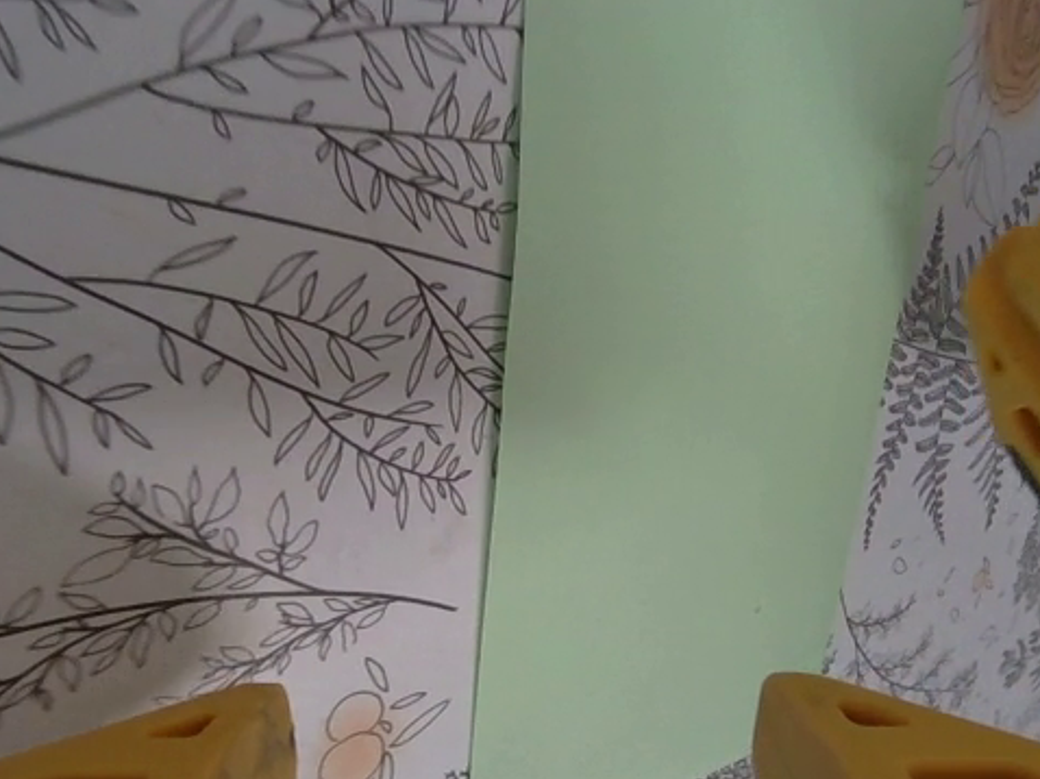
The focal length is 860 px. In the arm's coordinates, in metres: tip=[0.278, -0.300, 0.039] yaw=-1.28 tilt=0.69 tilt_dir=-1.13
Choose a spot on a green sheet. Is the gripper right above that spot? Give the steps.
Green sheet: at (740, 46)
Where the gripper would land: (383, 604)
Offset right in the image ≈ 0.066 m
Offset up in the image ≈ 0.070 m
Image right, in the arm's axes = (cos(yaw), sin(yaw)) = (cos(-1.28), sin(-1.28)) = (0.287, -0.958)
Image up, in the arm's axes = (-sin(yaw), cos(yaw)) = (0.958, 0.287)
Move = offset right × image right + offset up × image up = 0.066 × (0.287, -0.958) + 0.070 × (0.958, 0.287) = (0.086, -0.043) m
New position = tip + move = (0.278, -0.300) + (0.086, -0.043) = (0.364, -0.343) m
Distance to move = √(0.086² + (-0.043)²) = 0.096 m
Lined up (within 0.02 m)? 0.096 ≥ 0.02, so no
